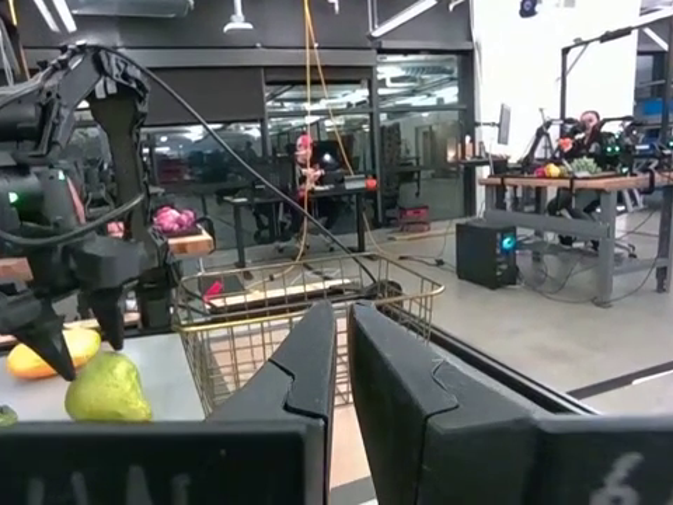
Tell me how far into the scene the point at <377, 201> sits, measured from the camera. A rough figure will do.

around 5.2 m

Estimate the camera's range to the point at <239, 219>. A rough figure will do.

around 4.2 m

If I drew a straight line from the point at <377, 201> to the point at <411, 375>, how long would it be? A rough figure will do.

around 5.1 m

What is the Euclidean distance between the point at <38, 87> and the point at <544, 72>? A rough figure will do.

around 5.0 m

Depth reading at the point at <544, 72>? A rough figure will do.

around 4.5 m

